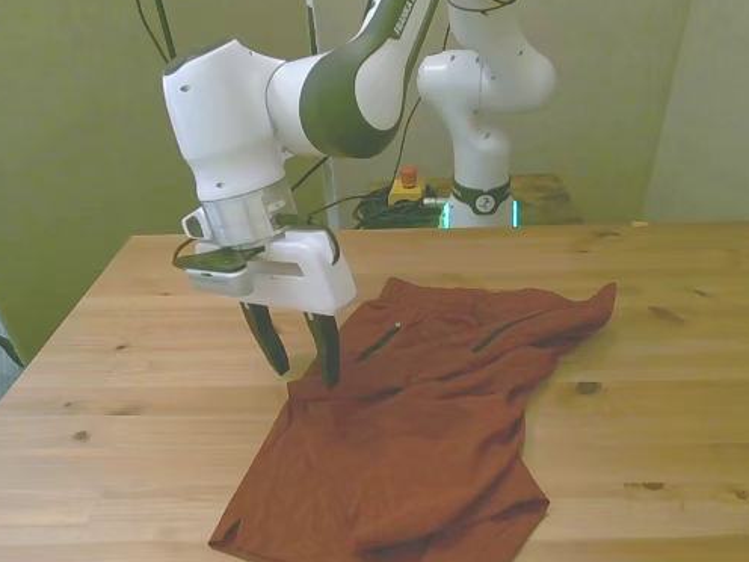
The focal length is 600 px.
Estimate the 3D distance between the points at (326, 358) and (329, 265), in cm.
11.8
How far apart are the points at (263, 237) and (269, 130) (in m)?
0.10
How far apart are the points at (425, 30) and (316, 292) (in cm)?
28.0
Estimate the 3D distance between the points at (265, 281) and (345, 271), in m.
0.09
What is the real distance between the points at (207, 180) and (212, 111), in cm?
6.4
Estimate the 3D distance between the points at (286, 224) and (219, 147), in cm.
9.0
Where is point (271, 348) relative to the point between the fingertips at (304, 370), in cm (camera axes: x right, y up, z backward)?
-3.9, 2.4, -1.2
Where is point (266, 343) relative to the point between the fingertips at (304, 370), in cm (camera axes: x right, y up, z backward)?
-4.3, 2.9, -0.6
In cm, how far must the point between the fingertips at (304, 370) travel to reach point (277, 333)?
5.5
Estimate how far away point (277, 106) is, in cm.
56.1
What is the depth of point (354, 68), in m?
0.51
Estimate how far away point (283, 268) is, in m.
0.57
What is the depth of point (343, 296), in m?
0.56
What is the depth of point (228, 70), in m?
0.52
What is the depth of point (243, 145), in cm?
53.1
